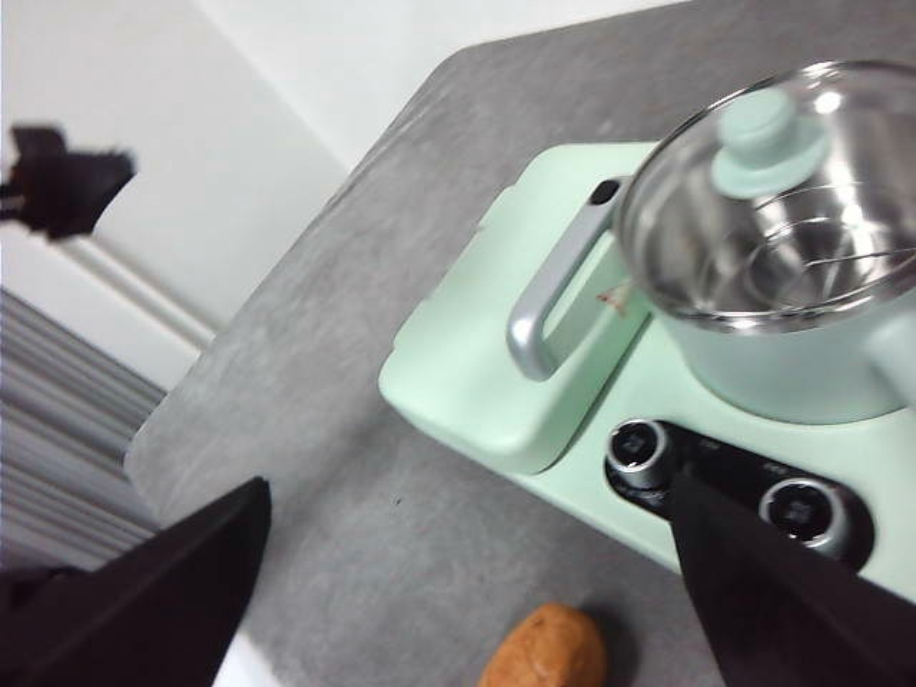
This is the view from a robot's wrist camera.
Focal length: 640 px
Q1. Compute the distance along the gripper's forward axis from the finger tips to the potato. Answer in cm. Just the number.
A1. 14.8

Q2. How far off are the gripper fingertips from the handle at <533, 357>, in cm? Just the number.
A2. 25.2

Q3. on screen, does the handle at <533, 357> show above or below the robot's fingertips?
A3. above

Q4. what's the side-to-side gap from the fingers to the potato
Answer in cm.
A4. right by 4.3

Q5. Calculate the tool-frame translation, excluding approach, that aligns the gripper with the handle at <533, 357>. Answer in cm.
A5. right by 3.6, down by 7.1

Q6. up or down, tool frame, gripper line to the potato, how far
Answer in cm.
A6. down by 19.5

